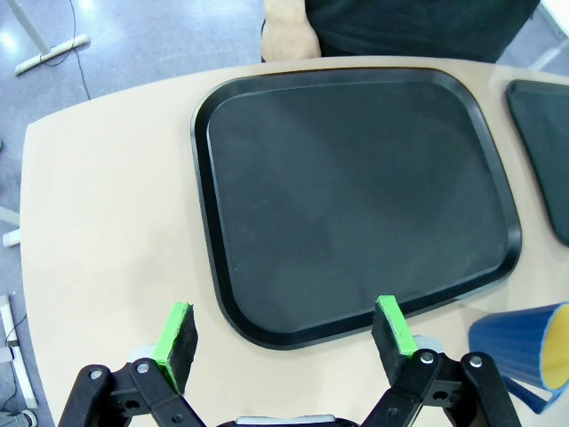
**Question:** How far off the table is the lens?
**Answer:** 0.289 meters

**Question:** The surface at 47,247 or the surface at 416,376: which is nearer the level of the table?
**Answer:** the surface at 47,247

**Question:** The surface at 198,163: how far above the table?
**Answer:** 0.016 meters

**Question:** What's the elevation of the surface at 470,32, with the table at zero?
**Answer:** 0.041 meters

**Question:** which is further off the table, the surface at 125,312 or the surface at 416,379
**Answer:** the surface at 416,379

